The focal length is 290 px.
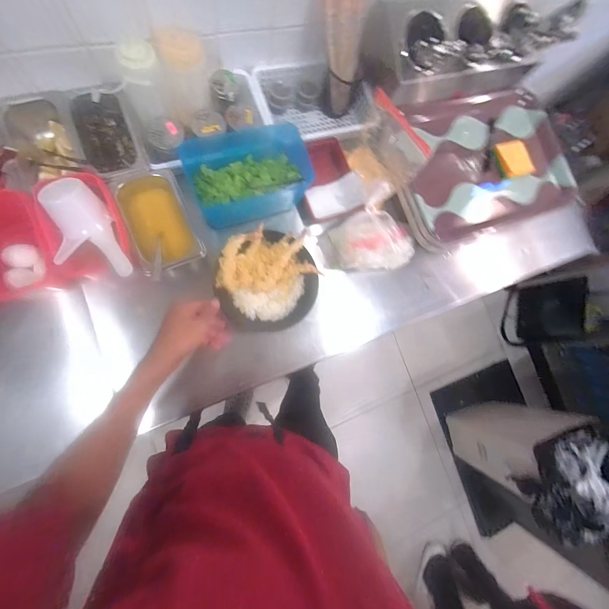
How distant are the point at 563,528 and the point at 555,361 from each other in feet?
2.653

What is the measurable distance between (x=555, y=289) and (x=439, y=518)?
4.121 ft

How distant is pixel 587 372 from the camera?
1263 mm

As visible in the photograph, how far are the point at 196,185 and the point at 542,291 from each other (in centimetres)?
171.8

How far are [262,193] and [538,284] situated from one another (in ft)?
5.218

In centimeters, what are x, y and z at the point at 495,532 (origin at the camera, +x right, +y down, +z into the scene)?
(87.8, 104.6, 131.1)

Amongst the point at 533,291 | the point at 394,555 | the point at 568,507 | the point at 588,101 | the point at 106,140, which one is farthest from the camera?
the point at 533,291

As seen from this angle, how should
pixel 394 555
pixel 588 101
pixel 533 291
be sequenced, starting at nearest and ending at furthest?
1. pixel 588 101
2. pixel 394 555
3. pixel 533 291

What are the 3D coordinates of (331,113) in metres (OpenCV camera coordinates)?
(0.061, -0.433, 0.647)

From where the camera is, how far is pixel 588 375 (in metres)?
1.258

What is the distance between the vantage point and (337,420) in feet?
4.597

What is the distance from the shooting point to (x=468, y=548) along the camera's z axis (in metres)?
1.272

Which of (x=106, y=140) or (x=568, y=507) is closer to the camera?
(x=106, y=140)

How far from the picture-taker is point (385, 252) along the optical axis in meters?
0.562

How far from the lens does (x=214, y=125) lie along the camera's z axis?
51.5cm

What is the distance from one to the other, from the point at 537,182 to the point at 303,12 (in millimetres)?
615

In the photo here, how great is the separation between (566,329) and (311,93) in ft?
5.179

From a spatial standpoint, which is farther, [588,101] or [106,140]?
[588,101]

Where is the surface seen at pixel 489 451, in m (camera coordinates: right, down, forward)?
(0.757, 0.599, 1.165)

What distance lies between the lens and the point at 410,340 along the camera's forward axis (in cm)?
143.3

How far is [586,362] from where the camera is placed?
1284 millimetres

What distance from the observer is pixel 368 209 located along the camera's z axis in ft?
1.858

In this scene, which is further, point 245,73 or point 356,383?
point 356,383
